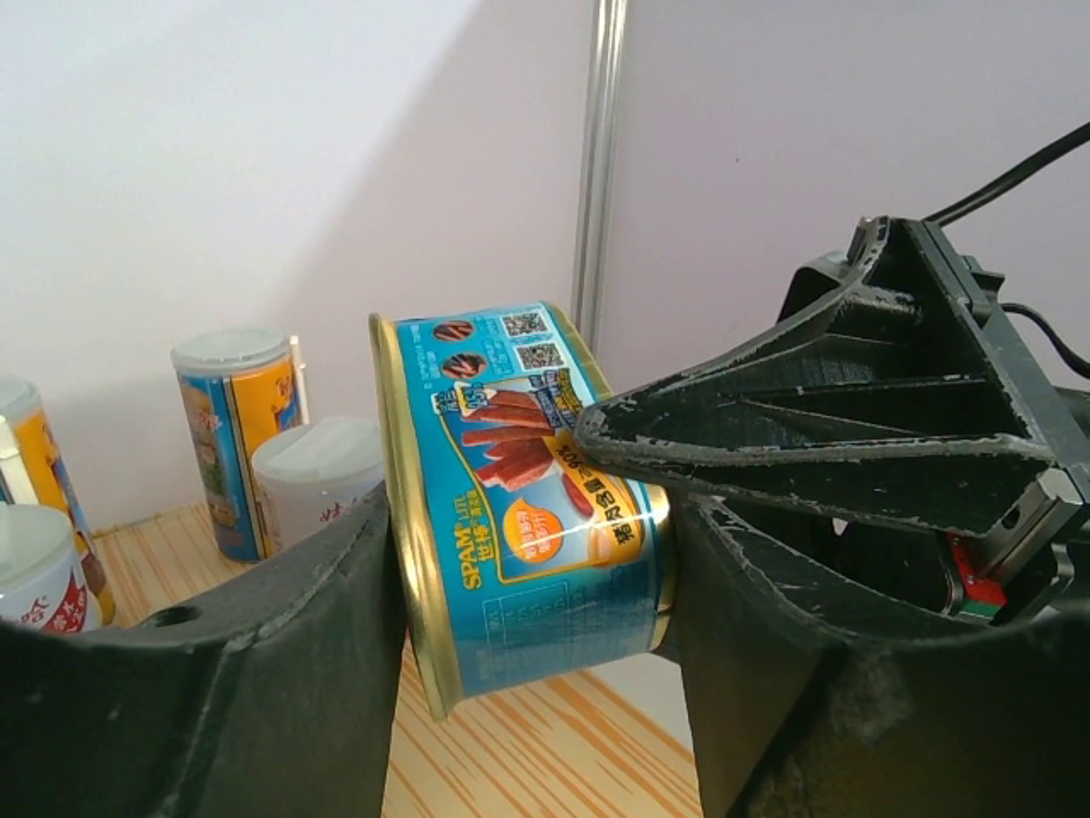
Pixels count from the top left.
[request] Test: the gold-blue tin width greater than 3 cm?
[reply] Yes.
